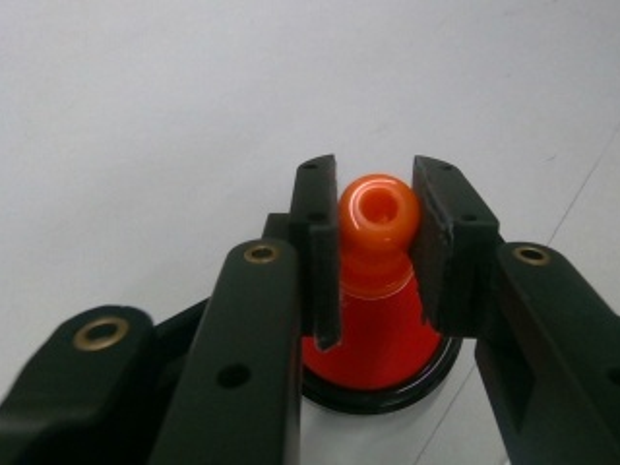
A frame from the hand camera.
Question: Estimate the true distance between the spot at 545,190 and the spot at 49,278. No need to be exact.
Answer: 19 cm

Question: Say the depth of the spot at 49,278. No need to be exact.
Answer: The spot at 49,278 sits about 15 cm away.

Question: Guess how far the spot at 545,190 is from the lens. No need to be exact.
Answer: Roughly 17 cm from the viewpoint.

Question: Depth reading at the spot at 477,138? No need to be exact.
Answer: The spot at 477,138 sits about 19 cm away.

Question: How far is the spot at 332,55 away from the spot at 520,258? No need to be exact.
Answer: About 17 cm.

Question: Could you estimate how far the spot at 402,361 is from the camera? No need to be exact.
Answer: Somewhere near 13 cm.

